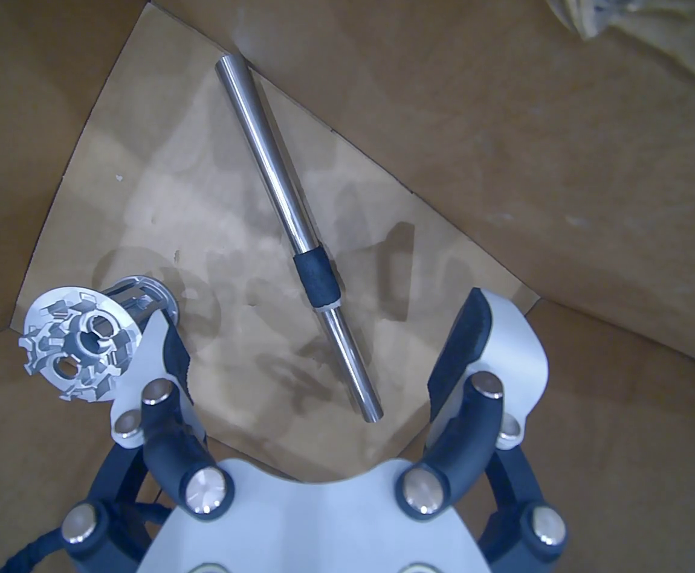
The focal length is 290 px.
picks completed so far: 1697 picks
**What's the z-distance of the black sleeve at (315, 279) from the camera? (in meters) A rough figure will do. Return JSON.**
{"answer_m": 0.16}

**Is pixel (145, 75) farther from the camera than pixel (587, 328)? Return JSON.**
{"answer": false}

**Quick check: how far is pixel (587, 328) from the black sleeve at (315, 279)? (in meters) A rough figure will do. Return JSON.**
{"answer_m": 0.16}

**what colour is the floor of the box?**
it's a light brown, cardboard-like colour.

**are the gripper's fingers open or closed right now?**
they're open, with a wide gap between them.

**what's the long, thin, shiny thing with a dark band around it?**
a metal tube

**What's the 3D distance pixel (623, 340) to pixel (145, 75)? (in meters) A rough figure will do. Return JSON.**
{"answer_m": 0.28}

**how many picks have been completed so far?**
1697 picks

